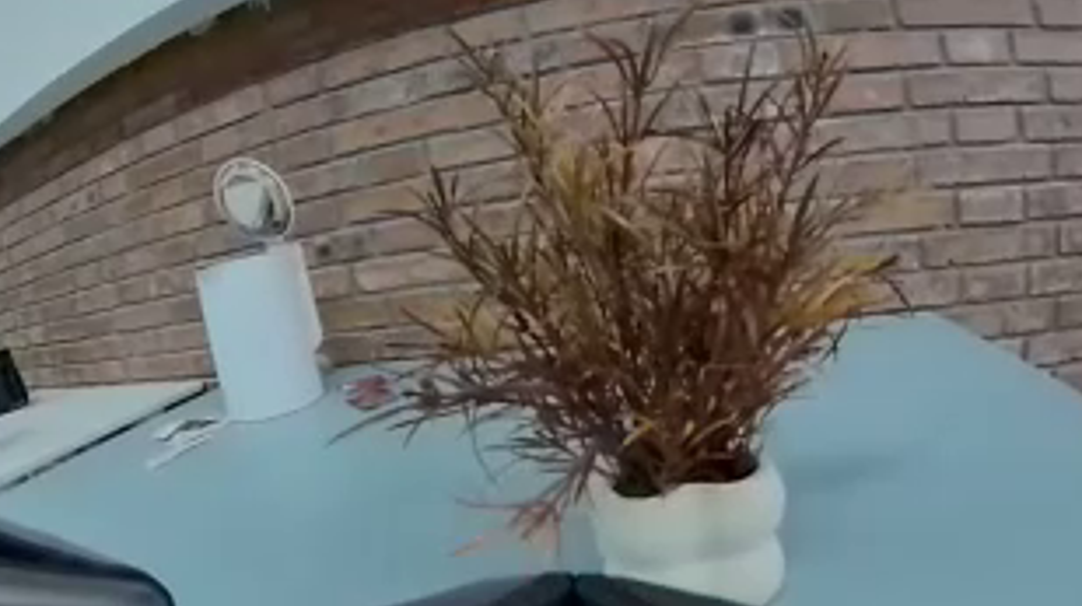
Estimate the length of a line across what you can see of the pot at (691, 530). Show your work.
Real size ≈ 8.7 cm
Opposite edges: (590, 534), (779, 534)
Size in the image = 779 - 590 = 189 px
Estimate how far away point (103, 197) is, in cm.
90.8
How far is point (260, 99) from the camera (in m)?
0.798
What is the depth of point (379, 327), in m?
0.843
